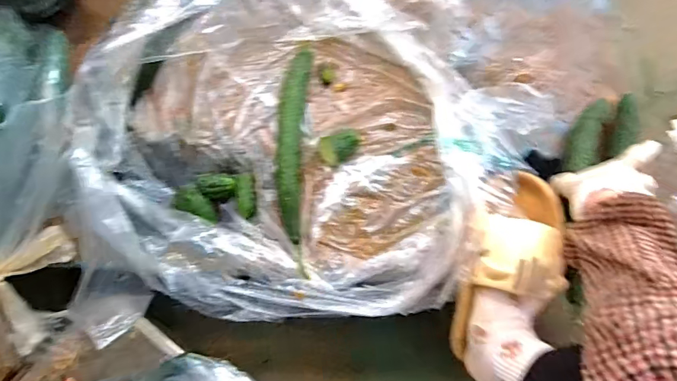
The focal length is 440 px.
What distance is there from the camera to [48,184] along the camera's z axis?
511 millimetres

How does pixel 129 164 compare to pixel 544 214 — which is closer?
pixel 544 214

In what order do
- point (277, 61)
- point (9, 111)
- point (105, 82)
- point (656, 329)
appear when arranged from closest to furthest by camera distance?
1. point (656, 329)
2. point (9, 111)
3. point (105, 82)
4. point (277, 61)

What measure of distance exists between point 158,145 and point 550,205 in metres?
0.49

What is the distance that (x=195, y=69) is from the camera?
0.60 meters

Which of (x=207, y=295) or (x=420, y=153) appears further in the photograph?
(x=420, y=153)

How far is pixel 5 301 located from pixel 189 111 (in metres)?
0.30

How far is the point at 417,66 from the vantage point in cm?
58.3

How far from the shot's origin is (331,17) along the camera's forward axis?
2.023 feet

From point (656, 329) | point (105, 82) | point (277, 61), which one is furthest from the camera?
point (277, 61)

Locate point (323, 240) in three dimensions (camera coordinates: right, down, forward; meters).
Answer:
(-0.018, 0.061, 0.539)

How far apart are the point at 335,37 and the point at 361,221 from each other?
279 millimetres

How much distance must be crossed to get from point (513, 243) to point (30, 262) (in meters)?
0.54

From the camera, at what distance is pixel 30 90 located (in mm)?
513

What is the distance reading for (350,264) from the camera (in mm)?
535

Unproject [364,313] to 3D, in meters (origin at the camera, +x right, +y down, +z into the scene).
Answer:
(0.031, 0.142, 0.505)

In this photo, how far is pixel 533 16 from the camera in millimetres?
666

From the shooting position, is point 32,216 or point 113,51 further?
point 113,51

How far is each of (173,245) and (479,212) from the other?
0.36 metres

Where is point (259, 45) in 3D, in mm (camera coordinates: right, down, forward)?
(-114, -208, 626)

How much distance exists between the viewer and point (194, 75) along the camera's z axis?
595 millimetres

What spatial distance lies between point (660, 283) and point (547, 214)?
18.4 cm

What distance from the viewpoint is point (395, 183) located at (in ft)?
1.83
